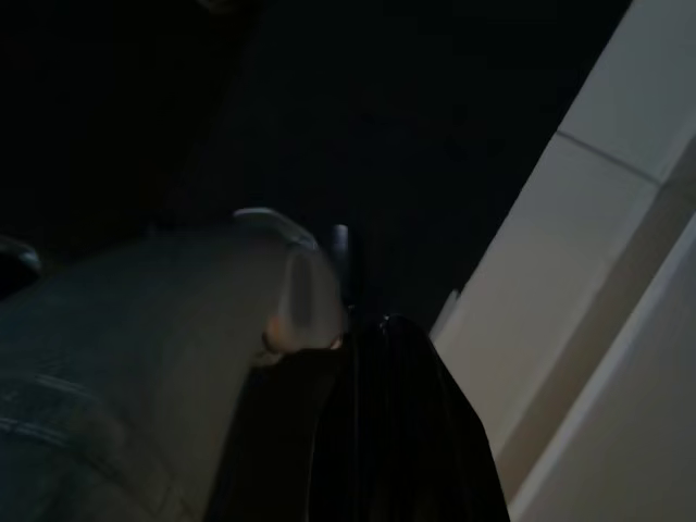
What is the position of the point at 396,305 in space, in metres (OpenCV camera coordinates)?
(0.066, 0.068, 0.598)

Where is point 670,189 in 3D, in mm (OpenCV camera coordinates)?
(402, -81, 542)

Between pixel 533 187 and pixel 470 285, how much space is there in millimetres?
155

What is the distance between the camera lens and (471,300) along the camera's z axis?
23.72 inches

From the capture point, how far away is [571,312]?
1.927 ft

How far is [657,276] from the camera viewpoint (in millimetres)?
469

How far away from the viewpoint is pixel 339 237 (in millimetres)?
600

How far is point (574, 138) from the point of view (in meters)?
0.57

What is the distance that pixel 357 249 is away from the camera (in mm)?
596

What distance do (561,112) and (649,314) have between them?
10.68 inches

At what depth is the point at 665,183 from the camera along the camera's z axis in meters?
0.56

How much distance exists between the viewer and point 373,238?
59.2cm

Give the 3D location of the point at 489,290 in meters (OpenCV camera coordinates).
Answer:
(0.195, 0.049, 0.599)

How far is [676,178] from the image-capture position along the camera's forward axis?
0.54m

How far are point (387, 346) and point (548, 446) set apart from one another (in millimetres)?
527
